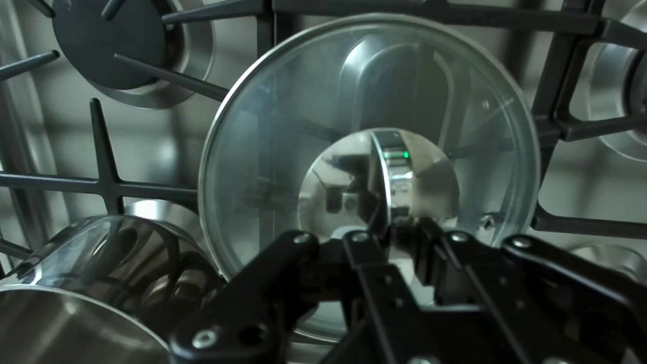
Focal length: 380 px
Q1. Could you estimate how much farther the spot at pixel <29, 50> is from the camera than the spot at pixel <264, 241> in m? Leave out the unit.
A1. 0.120

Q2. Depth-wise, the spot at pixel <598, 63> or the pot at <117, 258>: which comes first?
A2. pot at <117, 258>

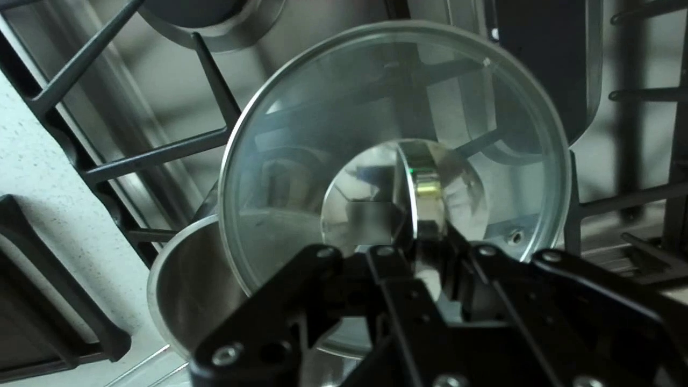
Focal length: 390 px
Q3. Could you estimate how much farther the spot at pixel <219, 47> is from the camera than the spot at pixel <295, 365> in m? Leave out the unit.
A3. 0.240

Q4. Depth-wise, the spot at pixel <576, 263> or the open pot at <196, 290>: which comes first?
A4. spot at pixel <576, 263>

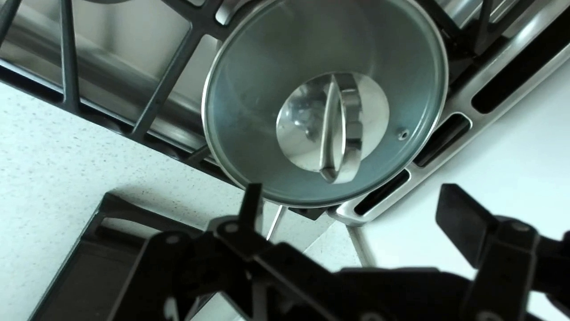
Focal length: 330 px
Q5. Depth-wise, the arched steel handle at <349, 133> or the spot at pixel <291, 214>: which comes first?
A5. arched steel handle at <349, 133>

